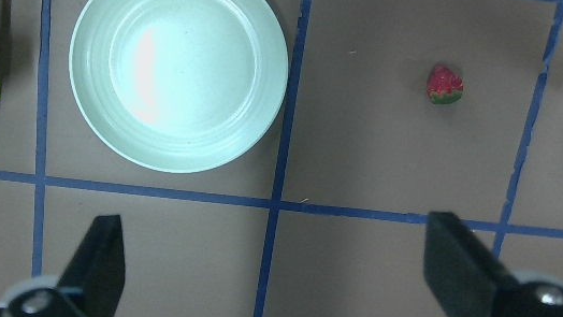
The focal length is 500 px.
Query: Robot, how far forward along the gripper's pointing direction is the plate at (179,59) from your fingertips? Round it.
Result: about 32 centimetres
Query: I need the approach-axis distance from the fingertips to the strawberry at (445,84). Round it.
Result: about 31 centimetres
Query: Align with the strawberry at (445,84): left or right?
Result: right
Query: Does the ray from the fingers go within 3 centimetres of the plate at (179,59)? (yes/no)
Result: no
